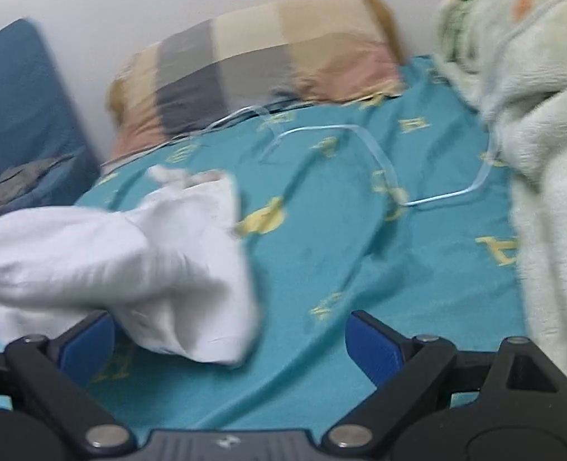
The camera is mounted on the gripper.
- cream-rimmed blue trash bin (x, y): no cream-rimmed blue trash bin in this image
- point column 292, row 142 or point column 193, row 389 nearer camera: point column 193, row 389
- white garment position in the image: column 123, row 257
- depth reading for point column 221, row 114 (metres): 0.899
